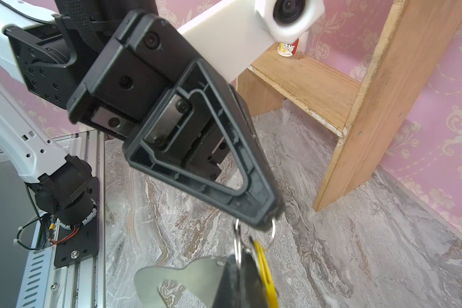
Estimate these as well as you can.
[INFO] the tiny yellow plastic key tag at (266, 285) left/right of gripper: Right
